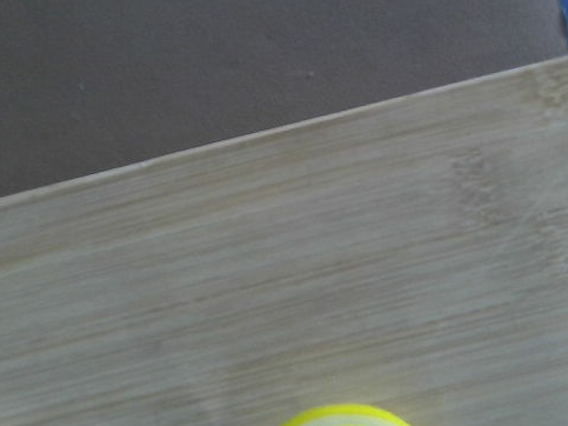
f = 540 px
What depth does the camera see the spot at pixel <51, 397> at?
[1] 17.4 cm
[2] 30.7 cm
[1]
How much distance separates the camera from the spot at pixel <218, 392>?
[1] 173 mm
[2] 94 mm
[1]
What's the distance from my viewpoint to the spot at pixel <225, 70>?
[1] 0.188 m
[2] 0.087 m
[1]
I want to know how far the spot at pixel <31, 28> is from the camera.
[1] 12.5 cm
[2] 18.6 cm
[2]
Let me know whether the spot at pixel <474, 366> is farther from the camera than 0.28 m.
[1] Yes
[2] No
[2]
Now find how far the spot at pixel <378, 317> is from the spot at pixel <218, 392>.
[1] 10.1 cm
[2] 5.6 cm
[2]
